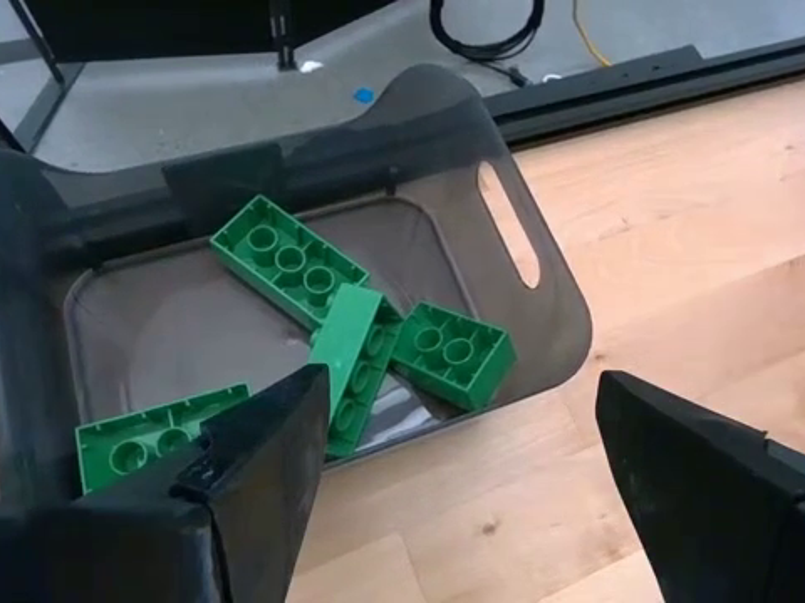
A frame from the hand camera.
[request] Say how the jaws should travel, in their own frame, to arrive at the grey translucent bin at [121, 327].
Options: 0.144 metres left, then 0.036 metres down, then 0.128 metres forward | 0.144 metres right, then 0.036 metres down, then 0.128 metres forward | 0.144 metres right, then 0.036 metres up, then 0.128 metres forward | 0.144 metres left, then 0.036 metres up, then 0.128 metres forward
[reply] 0.144 metres left, then 0.036 metres down, then 0.128 metres forward
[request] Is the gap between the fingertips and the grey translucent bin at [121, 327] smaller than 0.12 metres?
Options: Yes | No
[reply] No
